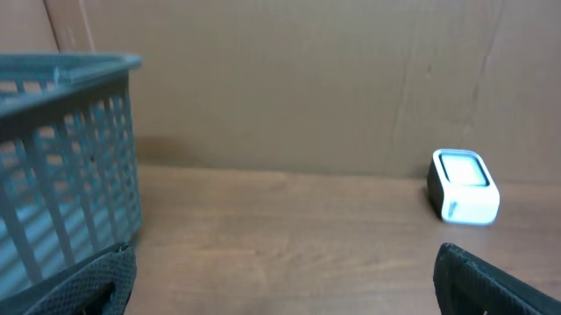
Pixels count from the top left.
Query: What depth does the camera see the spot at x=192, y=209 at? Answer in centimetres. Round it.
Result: 54
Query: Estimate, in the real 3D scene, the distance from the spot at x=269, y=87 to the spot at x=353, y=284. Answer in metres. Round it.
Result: 0.41
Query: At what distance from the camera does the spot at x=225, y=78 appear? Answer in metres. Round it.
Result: 0.61
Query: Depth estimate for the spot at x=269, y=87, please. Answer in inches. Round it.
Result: 24
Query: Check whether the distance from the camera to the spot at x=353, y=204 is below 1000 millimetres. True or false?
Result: True.
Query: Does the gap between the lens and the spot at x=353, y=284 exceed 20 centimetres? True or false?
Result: True.
